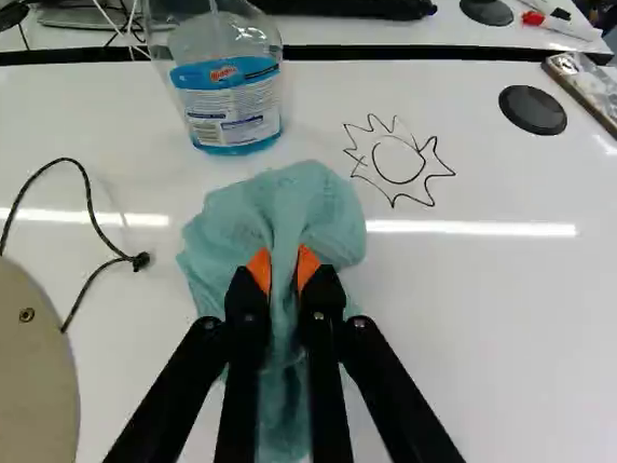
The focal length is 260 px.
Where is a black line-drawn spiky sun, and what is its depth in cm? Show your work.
Location: (399, 166)
Opposite edges: (345, 124), (427, 181)
Apparent size = sqrt((427 - 345)^2 + (181 - 124)^2) = 100 px
Real size ≈ 12.0 cm
Depth = focal length * real size / apparent size = 260 * 12.0 / 100 = 31.2 cm
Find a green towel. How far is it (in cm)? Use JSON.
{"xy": [279, 209], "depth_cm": 16.0}
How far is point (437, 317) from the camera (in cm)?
23.5
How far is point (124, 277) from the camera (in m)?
0.251
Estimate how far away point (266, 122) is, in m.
0.273
